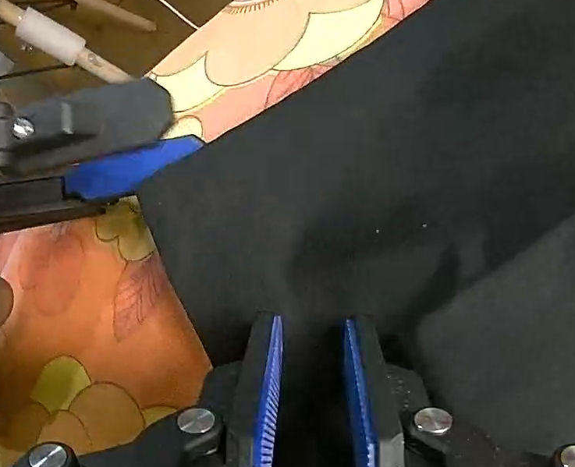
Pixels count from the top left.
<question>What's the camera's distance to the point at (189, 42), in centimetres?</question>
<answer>24.2 cm</answer>
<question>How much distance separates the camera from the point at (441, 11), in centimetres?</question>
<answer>16.1 cm</answer>
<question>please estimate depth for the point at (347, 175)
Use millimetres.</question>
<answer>149 mm</answer>
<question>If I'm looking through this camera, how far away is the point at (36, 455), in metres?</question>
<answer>0.068 m</answer>
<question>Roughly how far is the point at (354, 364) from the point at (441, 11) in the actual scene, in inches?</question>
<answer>5.3 in</answer>
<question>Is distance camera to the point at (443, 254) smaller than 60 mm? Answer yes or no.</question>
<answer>no</answer>
